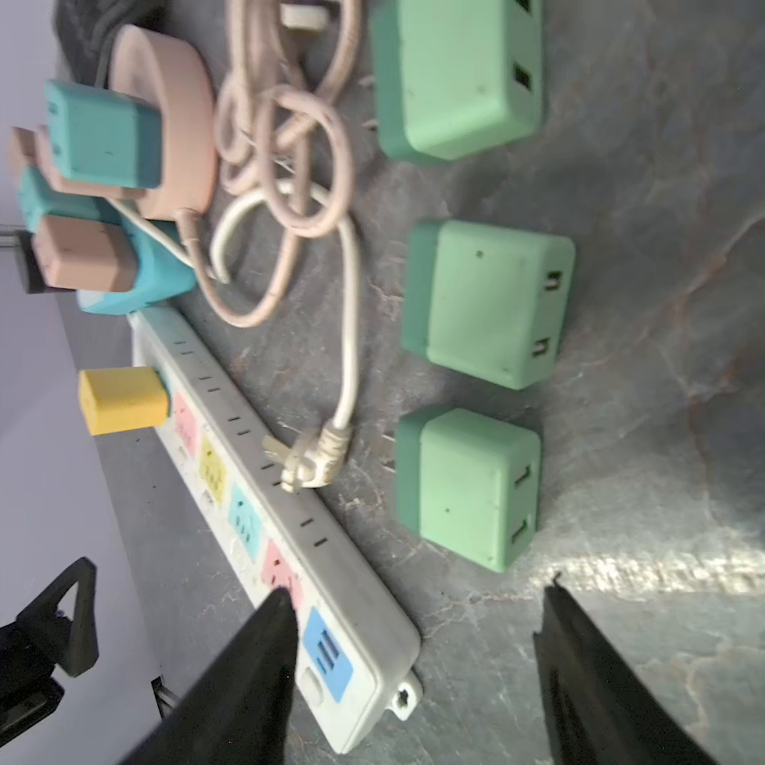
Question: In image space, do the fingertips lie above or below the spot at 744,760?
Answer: In the photo, the fingertips are above the spot at 744,760.

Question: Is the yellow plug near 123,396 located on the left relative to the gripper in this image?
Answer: yes

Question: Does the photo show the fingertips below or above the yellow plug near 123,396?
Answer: In the photo, the fingertips are below the yellow plug near 123,396.

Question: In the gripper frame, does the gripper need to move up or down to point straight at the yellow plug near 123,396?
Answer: Go down.

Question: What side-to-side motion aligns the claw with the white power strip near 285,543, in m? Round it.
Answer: About 0.07 metres to the left.

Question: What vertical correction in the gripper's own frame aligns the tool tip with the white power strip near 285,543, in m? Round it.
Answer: Shift 0.08 metres down.

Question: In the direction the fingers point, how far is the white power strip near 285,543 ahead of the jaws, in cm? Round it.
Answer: Estimated 10 centimetres.

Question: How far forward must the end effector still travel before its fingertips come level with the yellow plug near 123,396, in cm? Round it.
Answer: Close to 18 centimetres.

